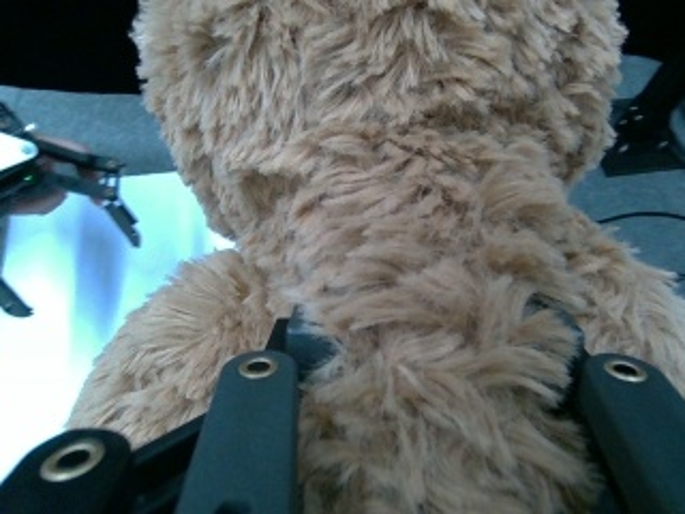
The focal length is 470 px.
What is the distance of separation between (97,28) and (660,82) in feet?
4.927

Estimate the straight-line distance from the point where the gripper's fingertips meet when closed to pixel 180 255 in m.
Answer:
0.419

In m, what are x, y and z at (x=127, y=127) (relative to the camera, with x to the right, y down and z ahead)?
(-0.653, -0.395, 1.450)

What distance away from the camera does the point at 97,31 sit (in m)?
1.121

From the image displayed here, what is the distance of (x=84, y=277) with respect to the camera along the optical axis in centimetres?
47.8

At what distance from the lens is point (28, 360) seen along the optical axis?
1.439 feet

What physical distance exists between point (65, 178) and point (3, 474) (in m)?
0.250

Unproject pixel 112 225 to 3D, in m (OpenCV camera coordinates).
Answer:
(-0.243, -0.033, 0.504)

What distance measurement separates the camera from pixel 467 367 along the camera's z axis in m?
0.070

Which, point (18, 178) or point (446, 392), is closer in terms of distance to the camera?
point (446, 392)

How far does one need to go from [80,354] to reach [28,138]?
0.215 metres

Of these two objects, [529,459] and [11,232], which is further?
[11,232]

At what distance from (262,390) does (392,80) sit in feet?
0.187

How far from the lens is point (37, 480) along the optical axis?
53 millimetres

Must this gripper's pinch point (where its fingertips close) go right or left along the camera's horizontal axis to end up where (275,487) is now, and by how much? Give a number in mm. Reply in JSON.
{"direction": "left", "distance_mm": 22}

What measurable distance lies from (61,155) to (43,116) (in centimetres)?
136.2

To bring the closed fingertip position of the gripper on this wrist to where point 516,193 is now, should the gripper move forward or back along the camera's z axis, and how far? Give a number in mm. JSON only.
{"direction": "back", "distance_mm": 31}

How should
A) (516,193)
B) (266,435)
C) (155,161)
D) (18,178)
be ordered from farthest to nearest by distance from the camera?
1. (155,161)
2. (18,178)
3. (516,193)
4. (266,435)

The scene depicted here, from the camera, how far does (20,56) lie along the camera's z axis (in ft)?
3.831

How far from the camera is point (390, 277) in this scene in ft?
0.255

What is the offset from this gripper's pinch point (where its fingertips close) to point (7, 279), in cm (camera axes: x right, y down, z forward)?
(-34.5, 1.6, 36.4)

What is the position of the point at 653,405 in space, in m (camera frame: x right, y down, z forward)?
(0.042, 0.020, 0.060)

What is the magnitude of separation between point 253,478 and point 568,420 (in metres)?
0.047

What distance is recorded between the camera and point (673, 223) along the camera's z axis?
1.333 meters

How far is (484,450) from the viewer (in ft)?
0.213

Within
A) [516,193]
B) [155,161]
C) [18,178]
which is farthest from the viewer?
[155,161]

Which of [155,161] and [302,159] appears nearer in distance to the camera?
[302,159]
